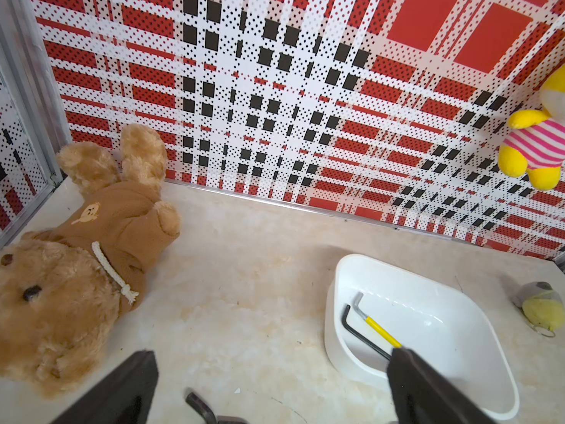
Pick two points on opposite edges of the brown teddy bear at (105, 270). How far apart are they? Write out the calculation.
Actual span ≈ 14.2 cm
Opposite edges: (42, 231), (144, 295)
Apparent span = √((144 - 42)² + (295 - 231)²) = 120 px
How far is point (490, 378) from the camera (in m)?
0.36
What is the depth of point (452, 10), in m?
0.35
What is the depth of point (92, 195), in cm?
33.4
